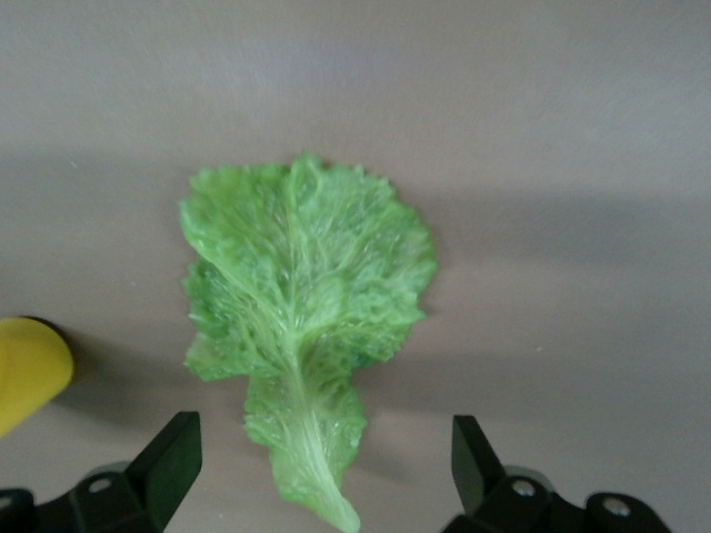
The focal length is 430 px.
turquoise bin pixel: Not in frame
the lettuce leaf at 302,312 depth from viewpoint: 193 mm
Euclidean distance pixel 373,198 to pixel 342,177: 17 mm
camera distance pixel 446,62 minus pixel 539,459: -52 mm
